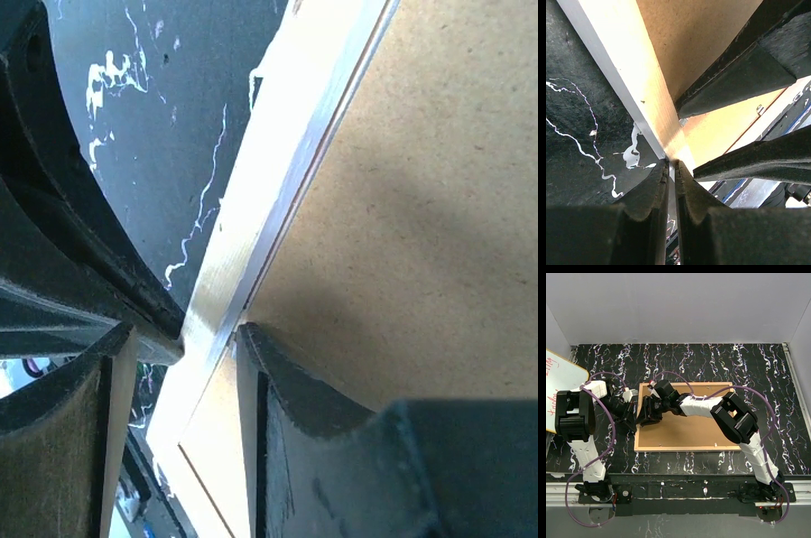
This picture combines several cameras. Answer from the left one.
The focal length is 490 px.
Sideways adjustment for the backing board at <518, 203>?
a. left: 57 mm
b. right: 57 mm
b.

